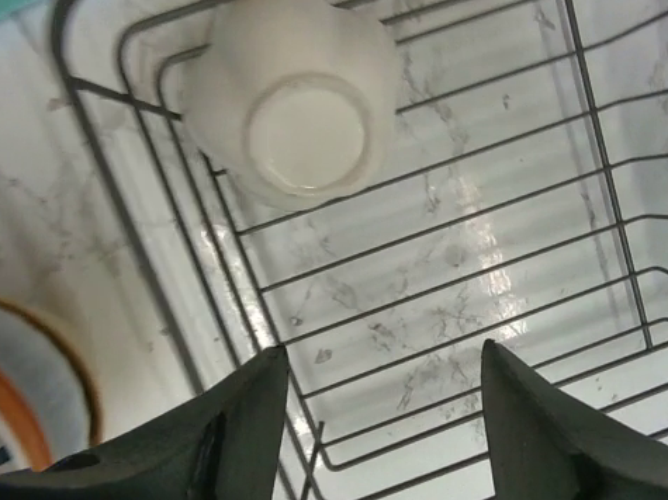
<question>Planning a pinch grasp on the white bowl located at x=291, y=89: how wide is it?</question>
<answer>3.3 in</answer>
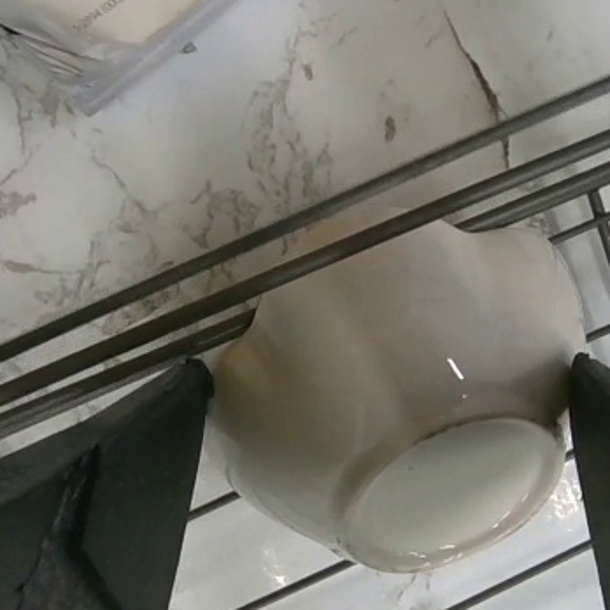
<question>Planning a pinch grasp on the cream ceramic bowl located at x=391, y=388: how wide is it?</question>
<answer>3.2 in</answer>
